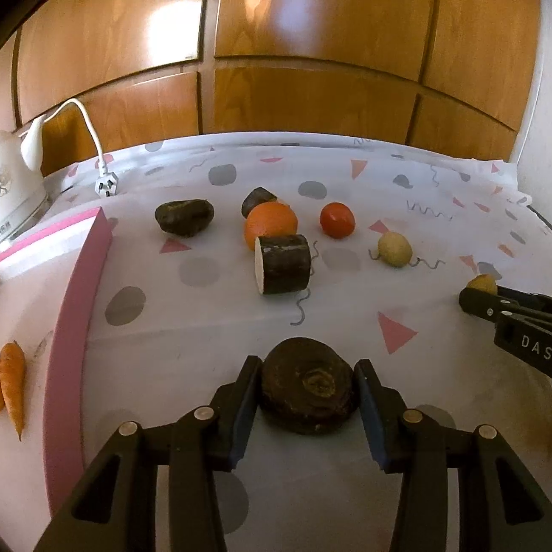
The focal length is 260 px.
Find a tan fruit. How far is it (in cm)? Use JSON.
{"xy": [483, 283], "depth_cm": 16.4}
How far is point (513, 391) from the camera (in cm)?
12.0
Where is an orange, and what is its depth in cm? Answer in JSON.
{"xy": [270, 223], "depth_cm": 16.3}
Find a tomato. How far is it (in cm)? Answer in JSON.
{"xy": [337, 220], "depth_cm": 20.0}
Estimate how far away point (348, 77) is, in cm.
32.0
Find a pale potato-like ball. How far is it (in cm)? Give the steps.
Position in the image: (395, 249)
Opposite edges: (377, 241), (412, 258)
Span in pixels = √((412 - 377)² + (258 - 241)²) = 39 px
Real span ≈ 3.0 cm
Depth = focal length · real span / span in pixels = 260 · 3.0 / 39 = 20.0 cm
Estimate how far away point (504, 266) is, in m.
0.220
